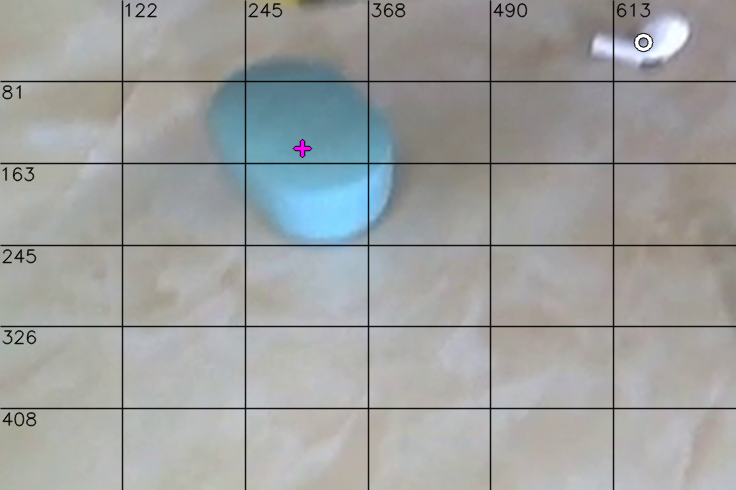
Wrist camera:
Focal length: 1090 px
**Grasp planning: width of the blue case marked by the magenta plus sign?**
4.3 centimetres.

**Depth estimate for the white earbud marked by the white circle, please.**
36.4 centimetres.

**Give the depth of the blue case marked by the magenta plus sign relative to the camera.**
29.5 centimetres.

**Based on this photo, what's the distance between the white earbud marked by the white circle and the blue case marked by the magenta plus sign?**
12.8 centimetres.

